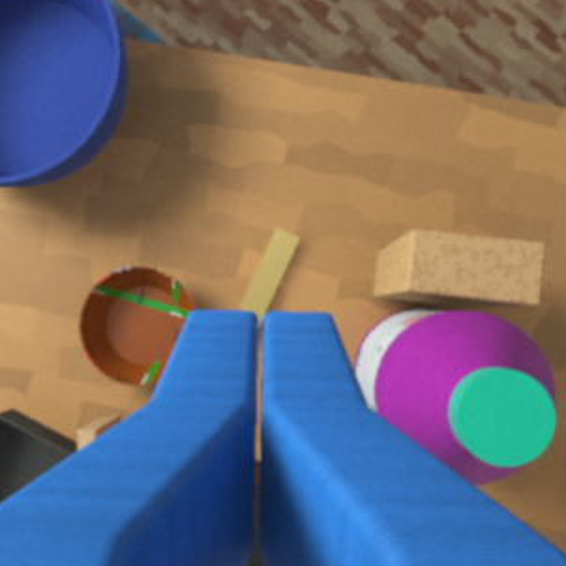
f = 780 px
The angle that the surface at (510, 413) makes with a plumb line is 90 degrees.
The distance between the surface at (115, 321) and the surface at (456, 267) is 204 mm.
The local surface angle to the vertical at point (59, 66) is 90 degrees.
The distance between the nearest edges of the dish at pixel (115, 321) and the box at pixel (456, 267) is 94 mm.
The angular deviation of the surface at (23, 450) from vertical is 90 degrees.
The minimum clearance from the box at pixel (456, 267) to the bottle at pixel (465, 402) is 5 mm.
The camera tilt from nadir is 2 degrees.
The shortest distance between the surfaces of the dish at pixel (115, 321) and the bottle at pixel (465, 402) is 85 mm.
